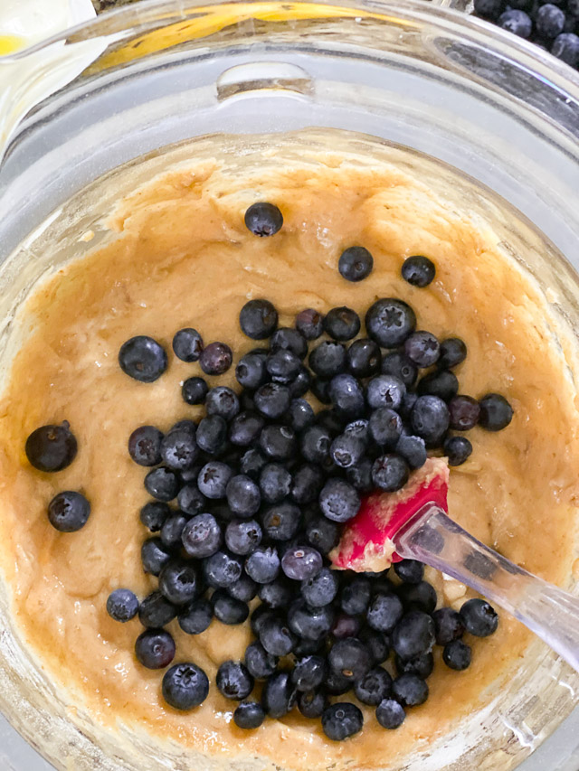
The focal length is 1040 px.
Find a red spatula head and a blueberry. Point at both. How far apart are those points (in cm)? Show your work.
Red spatula head: at (389, 519), depth ≈ 32.2 cm
Blueberry: at (52, 447), depth ≈ 33.6 cm
Offset across the image ≈ 11.0 cm
Depth offset = 33.6 - 32.2 = 1.4 cm
Distance = sqrt(offset across the image^2 + depth offset^2) = sqrt(11.0^2 + 1.4^2) = 11.1 cm
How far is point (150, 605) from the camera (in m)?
0.337
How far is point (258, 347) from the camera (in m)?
0.354
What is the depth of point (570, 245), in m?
0.317
